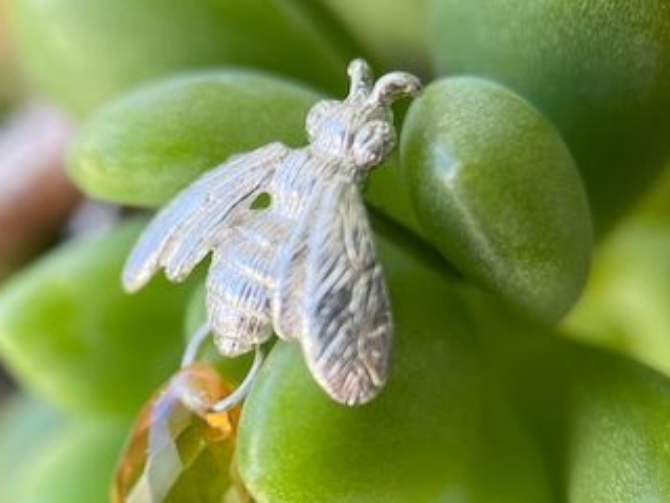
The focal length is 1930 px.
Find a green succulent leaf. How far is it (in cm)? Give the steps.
Position in the image: (151, 19)
Edge pixels: (9, 7), (348, 53)
Apparent span = sqrt((348 - 9)^2 + (53 - 7)^2) = 342 px
True span: about 1.7 cm
Depth = focal length * true span / apparent span = 1930 * 1.7 / 342 = 9.6 cm
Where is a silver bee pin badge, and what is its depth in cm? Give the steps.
Position in the image: (294, 239)
Edge pixels: (260, 344), (356, 59)
Apparent span = sqrt((356 - 260)^2 + (344 - 59)^2) = 301 px
True span: about 1.2 cm
Depth = focal length * true span / apparent span = 1930 * 1.2 / 301 = 7.7 cm
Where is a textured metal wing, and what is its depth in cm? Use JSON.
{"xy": [344, 300], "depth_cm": 7.5}
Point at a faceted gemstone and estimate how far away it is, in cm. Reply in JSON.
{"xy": [183, 478], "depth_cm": 8.3}
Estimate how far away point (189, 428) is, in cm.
8.3
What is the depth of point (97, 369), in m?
0.10
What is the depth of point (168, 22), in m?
0.10
